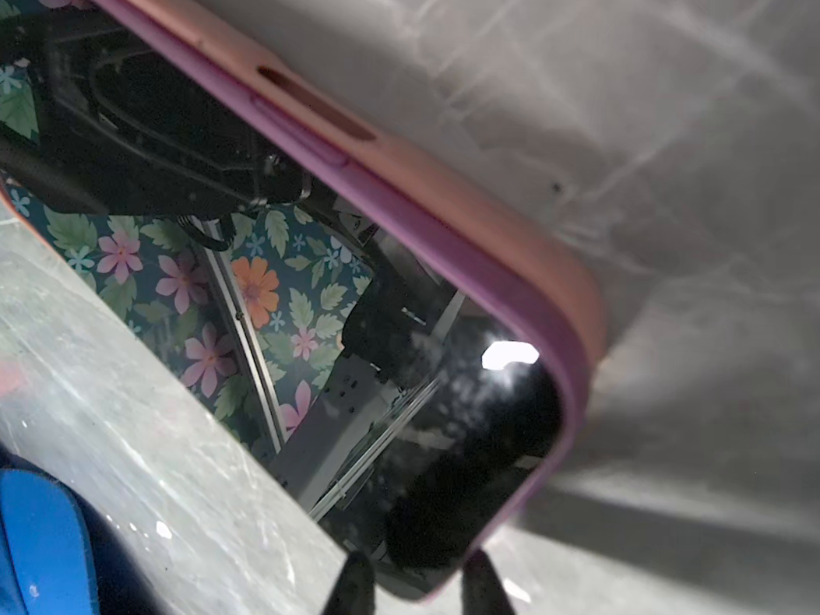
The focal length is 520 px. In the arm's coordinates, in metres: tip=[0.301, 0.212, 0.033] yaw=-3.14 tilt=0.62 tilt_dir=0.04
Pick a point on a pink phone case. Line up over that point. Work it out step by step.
Pink phone case: at (498, 259)
Where the gripper would land: (413, 563)
Gap right in the image: about 0.009 m
Gap up in the image: about 0.059 m
Image right, in the arm's axes = (cos(yaw), sin(yaw)) = (cos(-3.14), sin(-3.14)) = (-1.000, -0.002)
Image up, in the arm's axes = (-sin(yaw), cos(yaw)) = (0.002, -1.000)
Move = gap right * image right + gap up * image up = 0.009 * (-1.000, -0.002) + 0.059 * (0.002, -1.000) = (-0.009, -0.059) m
Goal = tip + move = (0.301, 0.212) + (-0.009, -0.059) = (0.292, 0.153) m
Distance to move = sqrt((-0.009)^2 + (-0.059)^2) = 0.060 m
Lined up already (within 0.02 m)? 0.060 >= 0.02, so no
